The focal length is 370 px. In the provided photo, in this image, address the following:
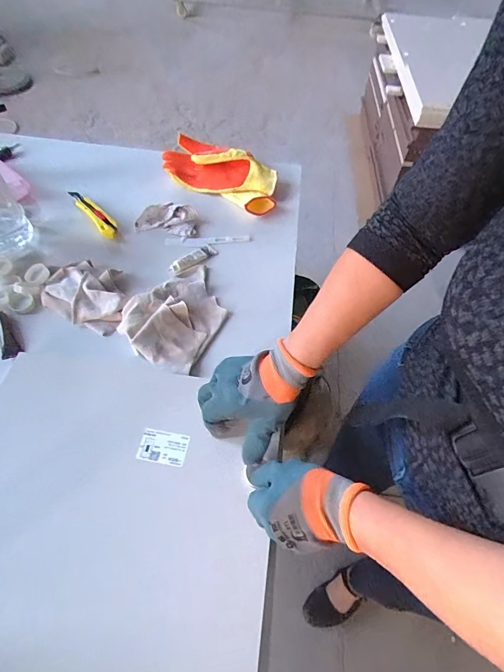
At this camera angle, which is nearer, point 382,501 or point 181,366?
point 382,501

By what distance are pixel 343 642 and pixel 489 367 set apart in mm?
1258

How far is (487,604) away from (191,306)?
50.6 cm

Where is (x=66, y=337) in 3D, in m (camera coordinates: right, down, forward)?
(-0.296, 0.002, 0.586)

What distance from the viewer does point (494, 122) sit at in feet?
0.745

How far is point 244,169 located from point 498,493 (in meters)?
0.737

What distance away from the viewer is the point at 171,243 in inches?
28.49

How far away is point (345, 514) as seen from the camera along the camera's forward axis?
1.146 feet

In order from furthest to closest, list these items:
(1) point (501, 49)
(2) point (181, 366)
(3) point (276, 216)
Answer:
(3) point (276, 216) > (2) point (181, 366) > (1) point (501, 49)

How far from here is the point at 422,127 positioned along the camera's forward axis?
1.499m

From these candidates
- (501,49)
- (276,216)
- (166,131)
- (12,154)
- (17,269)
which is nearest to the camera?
(501,49)

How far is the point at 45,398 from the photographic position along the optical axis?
0.518 meters

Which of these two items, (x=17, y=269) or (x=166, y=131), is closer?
(x=17, y=269)

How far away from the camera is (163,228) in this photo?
0.730 meters

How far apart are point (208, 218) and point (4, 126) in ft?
7.426

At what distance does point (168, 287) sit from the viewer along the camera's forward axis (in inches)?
24.73

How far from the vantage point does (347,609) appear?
1.048 metres

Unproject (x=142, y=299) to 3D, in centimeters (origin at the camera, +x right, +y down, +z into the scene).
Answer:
(-17.6, -5.9, 59.0)

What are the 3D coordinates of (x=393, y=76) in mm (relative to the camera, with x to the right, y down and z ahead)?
(671, -1229, 1741)

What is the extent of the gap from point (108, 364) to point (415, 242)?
45.2 cm

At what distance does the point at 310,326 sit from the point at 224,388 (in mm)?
128

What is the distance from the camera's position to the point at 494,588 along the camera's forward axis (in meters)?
0.256

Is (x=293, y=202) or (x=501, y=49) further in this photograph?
(x=293, y=202)
